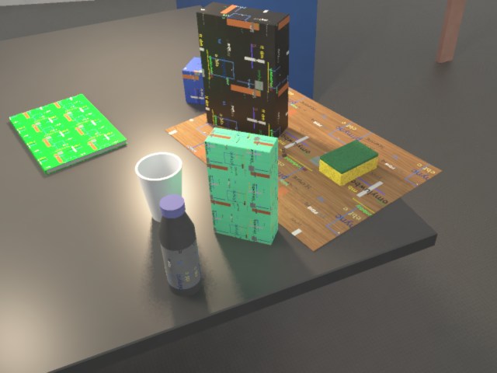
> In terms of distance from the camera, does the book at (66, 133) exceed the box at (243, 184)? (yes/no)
Yes.
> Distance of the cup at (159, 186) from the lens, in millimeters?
756 millimeters.
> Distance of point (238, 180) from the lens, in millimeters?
707 millimeters.
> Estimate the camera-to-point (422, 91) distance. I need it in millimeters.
2509 millimeters.
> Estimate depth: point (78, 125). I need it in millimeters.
1031 millimeters.
